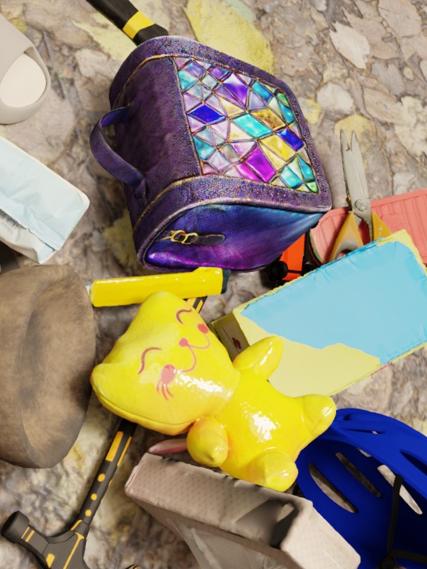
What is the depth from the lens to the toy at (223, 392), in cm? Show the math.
Edges: (132, 320), (324, 432)
Physical size across the line of sight ≈ 19.4 cm
Size in pixels = √((324 − 132)² + (432 − 320)²) = 222 px
Focal length ≈ 730 px
Distance from the camera = focal length × physical size / size in pixels = 730 × 19.4 / 222 = 63.8 cm
